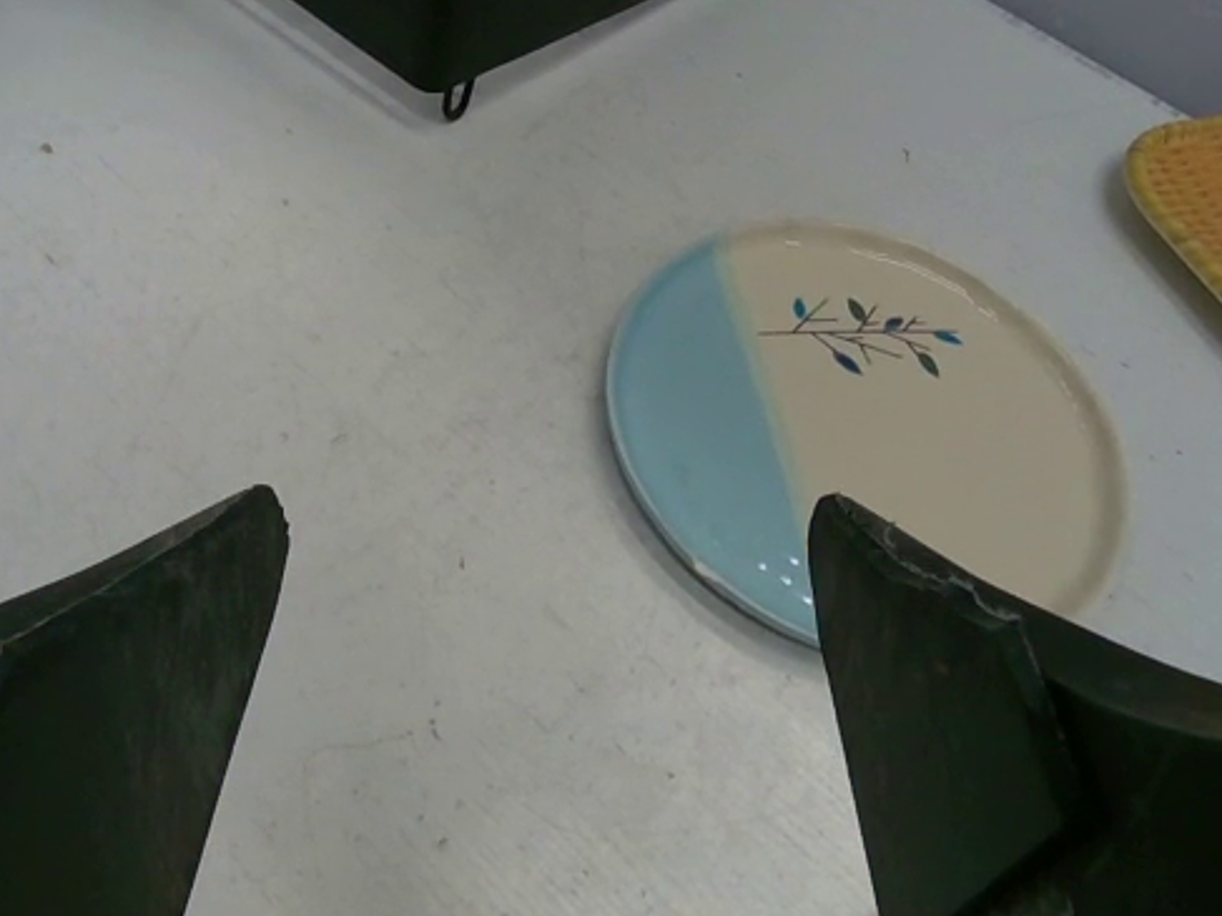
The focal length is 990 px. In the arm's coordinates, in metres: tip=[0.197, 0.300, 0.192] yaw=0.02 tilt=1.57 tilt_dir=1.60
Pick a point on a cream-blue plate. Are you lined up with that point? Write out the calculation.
Cream-blue plate: pixel (866, 422)
Where the gripper would land if it went straight down: (486, 841)
Gap right in the picture: about 0.138 m
Gap up in the picture: about 0.160 m
Picture right, in the arm's axes = (cos(yaw), sin(yaw)) = (cos(0.02), sin(0.02)) = (1.000, 0.020)
Picture up, in the arm's axes = (-sin(yaw), cos(yaw)) = (-0.020, 1.000)
Move = gap right * picture right + gap up * picture up = 0.138 * (1.000, 0.020) + 0.160 * (-0.020, 1.000) = (0.135, 0.163) m
New position = tip + move = (0.197, 0.300) + (0.135, 0.163) = (0.332, 0.463) m
Distance to move = sqrt(0.135^2 + 0.163^2) = 0.212 m
Lined up (within 0.02 m)? 0.212 >= 0.02, so no
